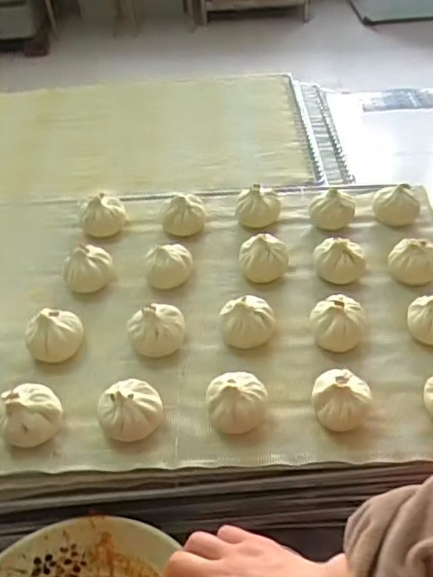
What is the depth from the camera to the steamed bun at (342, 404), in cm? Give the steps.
Opposite edges: (342, 369), (342, 433)
Real span across the view ≈ 5.7 cm
Apparent span = 433 − 369 = 64 px
Focal length ≈ 580 px
Depth = focal length × real span ÷ apparent span = 580 × 5.7 ÷ 64 = 51.7 cm
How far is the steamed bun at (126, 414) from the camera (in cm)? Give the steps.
Opposite edges: (97, 410), (164, 410)
Real span across the view ≈ 5.9 cm
Apparent span = 164 − 97 = 67 px
Depth = focal length × real span ÷ apparent span = 580 × 5.9 ÷ 67 = 51.1 cm
